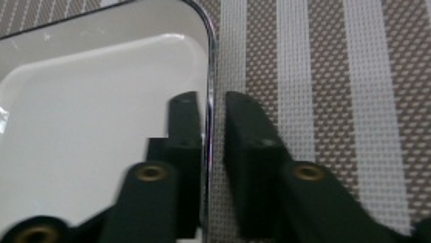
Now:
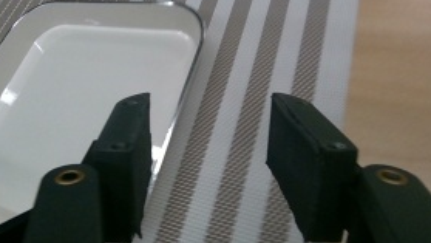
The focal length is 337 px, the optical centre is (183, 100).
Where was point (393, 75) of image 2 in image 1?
out of view
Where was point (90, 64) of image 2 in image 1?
[68, 112]
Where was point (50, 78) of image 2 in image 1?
[23, 144]
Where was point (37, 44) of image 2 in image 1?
out of view
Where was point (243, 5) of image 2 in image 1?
out of view
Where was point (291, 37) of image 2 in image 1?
out of view
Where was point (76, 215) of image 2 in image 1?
on the gripper
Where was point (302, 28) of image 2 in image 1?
out of view
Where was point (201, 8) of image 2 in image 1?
out of view
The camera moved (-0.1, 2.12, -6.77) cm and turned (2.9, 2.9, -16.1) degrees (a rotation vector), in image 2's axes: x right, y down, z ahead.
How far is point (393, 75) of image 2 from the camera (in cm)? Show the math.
Match in image 1: out of view, so can't triangulate
Depth by eye ≈ 15.7 cm
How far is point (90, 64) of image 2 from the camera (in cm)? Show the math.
Match in image 1: (68, 112)
Lens distortion: small
Without the rotation = (68, 112) rotated by (-2.9, -2.9, 16.1) degrees = (48, 94)
Parallax in x = 48 - 90 = -42 px
Pixels from centre = 48 - 183 = -135 px
Depth = (focal length · move right - pixels from centre · move ahead) / parallax = (337 · (-0.1) - (-135) · (-6.77)) / (-42) = (-33.7 - 913.95) / (-42) = -947.65 / (-42) = 22.6 cm
